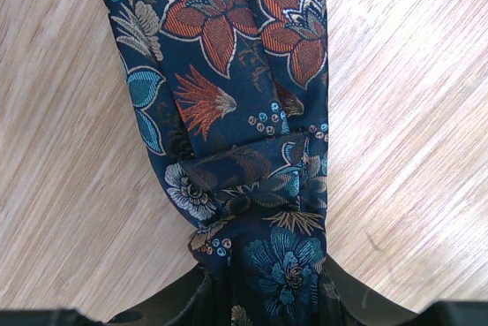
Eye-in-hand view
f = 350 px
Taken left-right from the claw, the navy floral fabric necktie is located 1.2 centimeters left.
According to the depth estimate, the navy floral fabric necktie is 10.8 centimeters from the camera.
